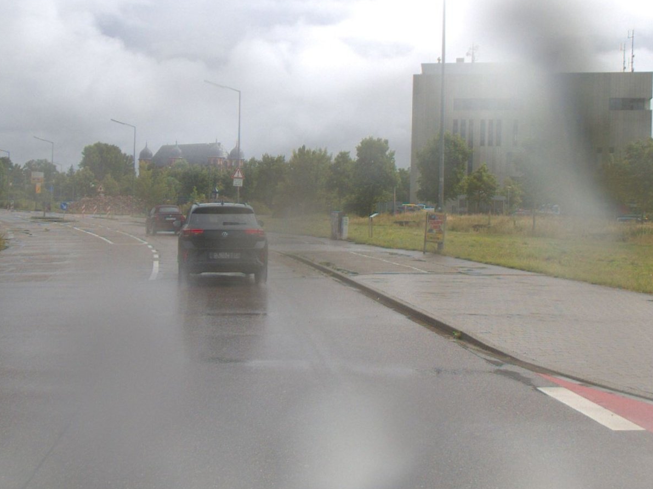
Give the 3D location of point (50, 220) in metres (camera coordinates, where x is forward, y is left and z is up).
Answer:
(64.27, 20.32, 1.68)

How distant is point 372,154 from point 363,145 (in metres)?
0.95

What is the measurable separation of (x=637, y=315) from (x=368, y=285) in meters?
5.52

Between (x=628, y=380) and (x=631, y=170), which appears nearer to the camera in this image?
(x=628, y=380)

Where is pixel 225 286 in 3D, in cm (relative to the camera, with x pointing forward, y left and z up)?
(1650, 189, -74)

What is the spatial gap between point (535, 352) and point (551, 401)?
2.14 m

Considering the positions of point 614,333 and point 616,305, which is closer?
point 614,333

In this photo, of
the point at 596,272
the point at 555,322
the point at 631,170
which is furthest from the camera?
the point at 631,170

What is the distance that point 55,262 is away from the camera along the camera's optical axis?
24141 mm

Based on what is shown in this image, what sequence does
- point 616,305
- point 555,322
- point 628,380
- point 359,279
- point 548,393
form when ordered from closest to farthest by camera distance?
point 548,393
point 628,380
point 555,322
point 616,305
point 359,279

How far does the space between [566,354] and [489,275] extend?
363 inches

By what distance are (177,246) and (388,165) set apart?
189 ft

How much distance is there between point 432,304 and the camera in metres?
13.3

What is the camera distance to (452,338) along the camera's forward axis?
10.5 metres

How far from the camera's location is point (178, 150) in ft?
181

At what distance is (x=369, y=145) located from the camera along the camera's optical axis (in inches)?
2859

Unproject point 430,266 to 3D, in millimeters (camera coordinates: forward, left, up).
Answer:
(21113, -2440, -492)

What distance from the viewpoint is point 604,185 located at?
77406 millimetres

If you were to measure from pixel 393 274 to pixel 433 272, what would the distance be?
115 cm

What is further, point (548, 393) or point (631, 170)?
point (631, 170)

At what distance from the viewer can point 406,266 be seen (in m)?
21.0

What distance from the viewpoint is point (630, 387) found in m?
7.91

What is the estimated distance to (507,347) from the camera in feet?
31.9
